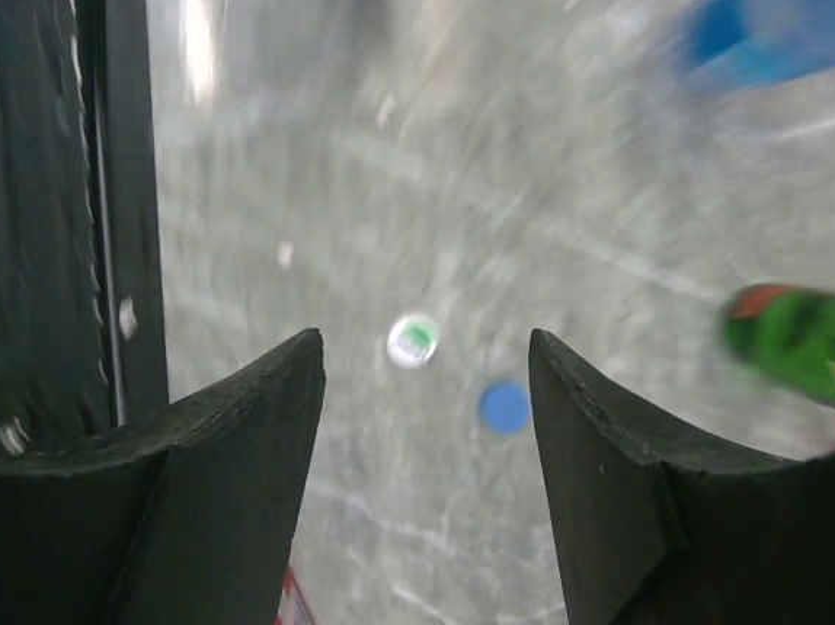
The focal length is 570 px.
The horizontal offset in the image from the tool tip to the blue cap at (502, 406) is 4.3 cm right.
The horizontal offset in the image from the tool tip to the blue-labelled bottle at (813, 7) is 16.2 cm right.
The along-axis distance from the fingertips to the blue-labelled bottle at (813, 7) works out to 16.1 cm.
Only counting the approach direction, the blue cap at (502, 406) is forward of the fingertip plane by 9.6 cm.
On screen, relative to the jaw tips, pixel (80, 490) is lower.
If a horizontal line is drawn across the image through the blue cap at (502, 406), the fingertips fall above it.
